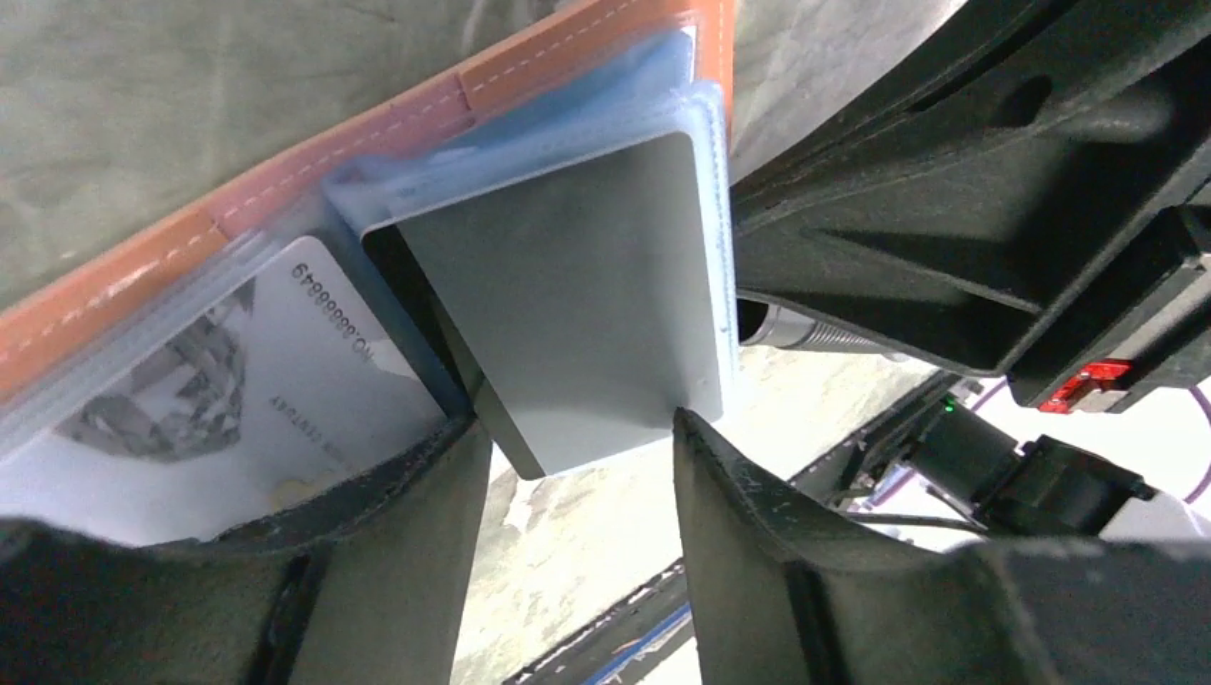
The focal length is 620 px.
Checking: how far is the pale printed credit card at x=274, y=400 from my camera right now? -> Around 0.104 m.
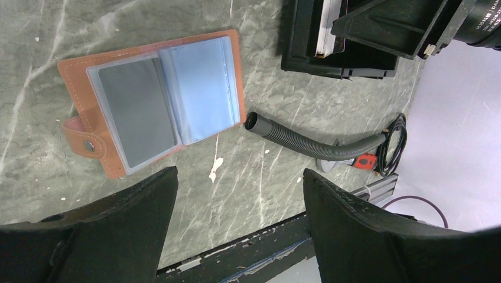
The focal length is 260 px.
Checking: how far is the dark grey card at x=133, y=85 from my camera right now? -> Around 0.213 m.
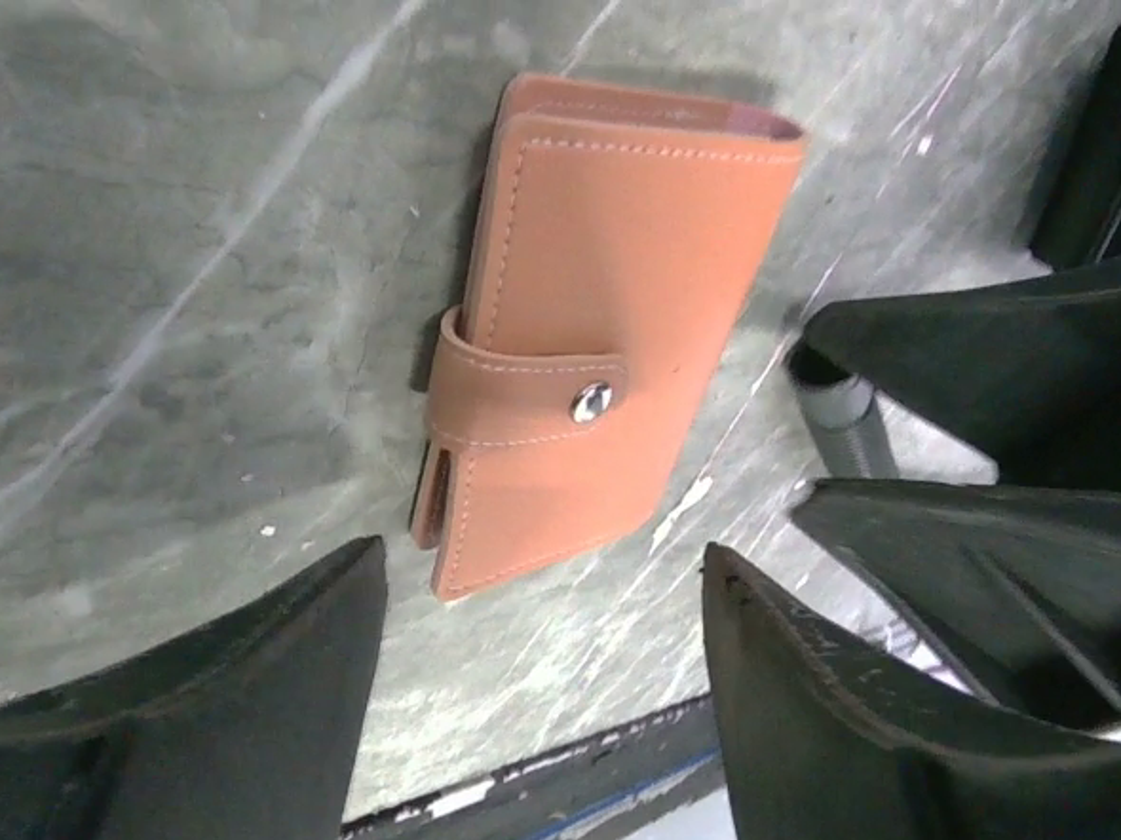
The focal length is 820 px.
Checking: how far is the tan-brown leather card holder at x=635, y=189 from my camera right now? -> Around 0.145 m.
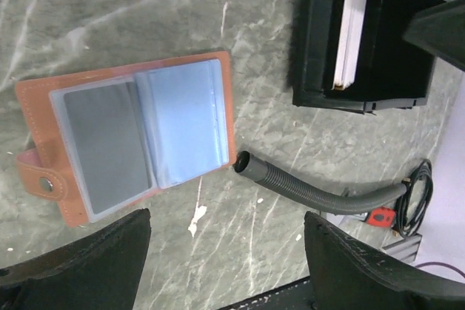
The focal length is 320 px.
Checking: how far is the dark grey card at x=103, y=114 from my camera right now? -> Around 0.215 m.
